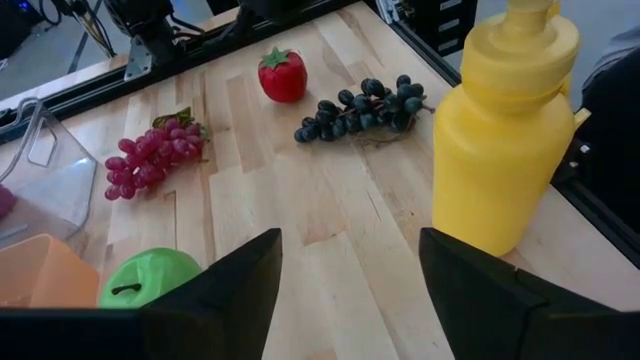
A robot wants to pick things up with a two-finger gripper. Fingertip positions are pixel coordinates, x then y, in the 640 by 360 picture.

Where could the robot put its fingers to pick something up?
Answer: [[255, 90], [313, 68]]

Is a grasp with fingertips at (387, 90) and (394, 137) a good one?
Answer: Yes

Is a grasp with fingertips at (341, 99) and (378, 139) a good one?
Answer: Yes

